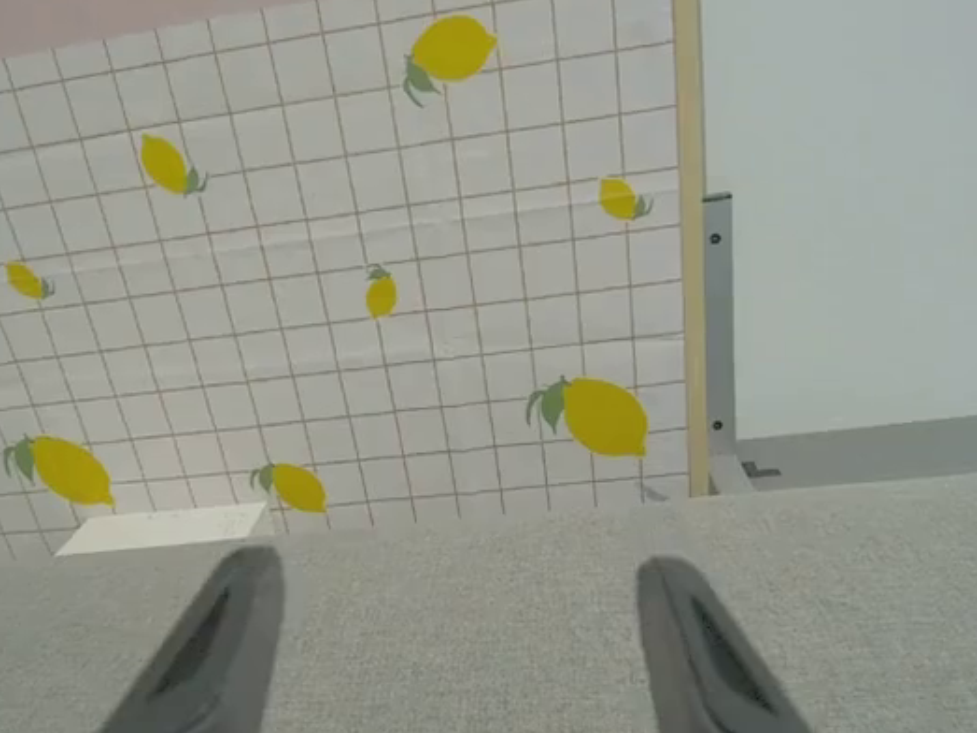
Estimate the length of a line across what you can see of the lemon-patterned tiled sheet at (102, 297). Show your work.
Real span: about 47.2 cm
Opposite edges: (70, 45), (130, 508)
Span in pixels = sqrt((130 - 70)^2 + (508 - 45)^2) = 467 px
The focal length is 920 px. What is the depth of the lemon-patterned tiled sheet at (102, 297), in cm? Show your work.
Distance = focal length * real span / span in pixels = 920 * 47.2 / 467 = 93.0 cm
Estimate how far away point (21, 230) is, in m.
0.91
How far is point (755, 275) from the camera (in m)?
1.01
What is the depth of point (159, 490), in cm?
102.6
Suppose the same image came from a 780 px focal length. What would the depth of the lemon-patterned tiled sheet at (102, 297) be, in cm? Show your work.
Distance = focal length * real span / span in pixels = 780 * 47.2 / 467 = 78.8 cm
